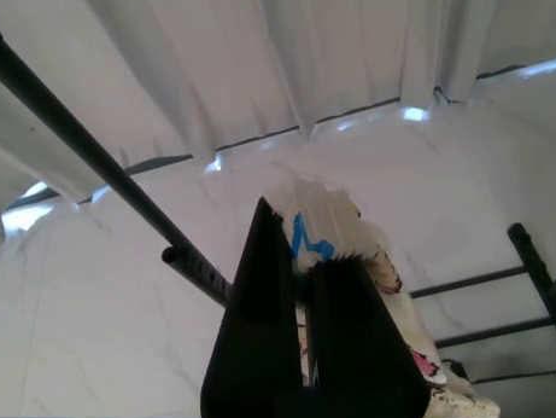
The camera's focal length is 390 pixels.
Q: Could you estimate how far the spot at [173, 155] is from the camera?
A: Maybe 60.6 inches.
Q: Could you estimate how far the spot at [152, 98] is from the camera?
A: Maybe 47.0 inches.
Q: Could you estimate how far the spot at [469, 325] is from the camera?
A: Maybe 42.3 inches.
